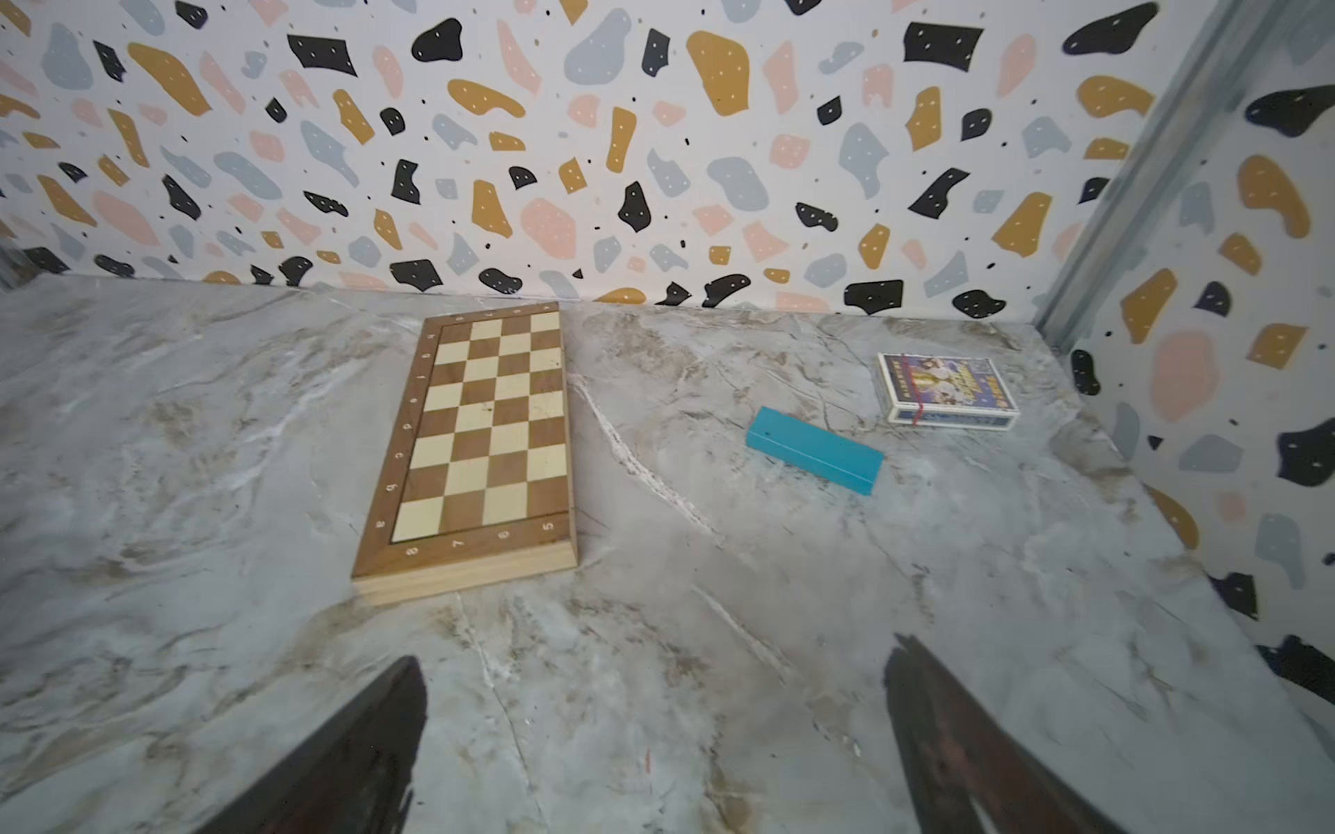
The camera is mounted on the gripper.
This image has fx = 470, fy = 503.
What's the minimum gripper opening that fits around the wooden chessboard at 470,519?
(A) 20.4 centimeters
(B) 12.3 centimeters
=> (B)
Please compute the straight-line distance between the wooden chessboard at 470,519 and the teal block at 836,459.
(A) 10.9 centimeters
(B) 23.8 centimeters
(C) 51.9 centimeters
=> (B)
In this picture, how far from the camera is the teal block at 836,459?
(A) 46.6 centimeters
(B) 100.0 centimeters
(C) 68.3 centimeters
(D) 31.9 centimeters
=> (D)
